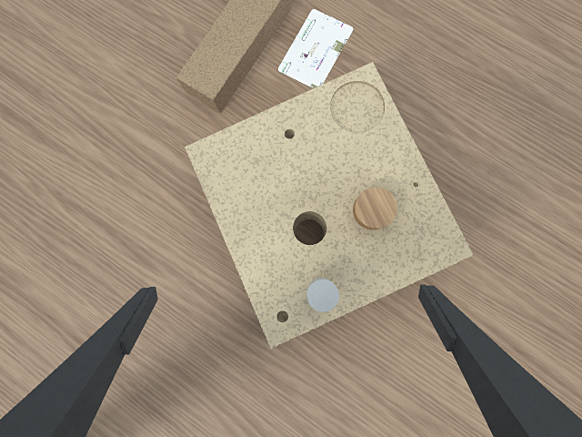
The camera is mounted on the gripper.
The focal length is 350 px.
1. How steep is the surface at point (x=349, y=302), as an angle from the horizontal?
~0°
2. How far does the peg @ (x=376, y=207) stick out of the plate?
~0.016 m
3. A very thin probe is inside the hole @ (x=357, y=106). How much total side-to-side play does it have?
~0.051 m
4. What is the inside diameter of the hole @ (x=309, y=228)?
~0.031 m
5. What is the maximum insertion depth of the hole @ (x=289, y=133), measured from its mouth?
~0.017 m
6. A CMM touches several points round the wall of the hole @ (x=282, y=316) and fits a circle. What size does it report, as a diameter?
~0.010 m
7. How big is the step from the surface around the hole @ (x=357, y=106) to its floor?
~0.004 m
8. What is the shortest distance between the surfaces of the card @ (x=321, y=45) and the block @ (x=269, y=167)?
~0.024 m
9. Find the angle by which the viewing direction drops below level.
~83°
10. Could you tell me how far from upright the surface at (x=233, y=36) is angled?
~90°
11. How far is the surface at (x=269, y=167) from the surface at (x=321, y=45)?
~0.179 m
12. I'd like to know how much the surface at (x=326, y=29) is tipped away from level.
~0°
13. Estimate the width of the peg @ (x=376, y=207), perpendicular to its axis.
~0.036 m
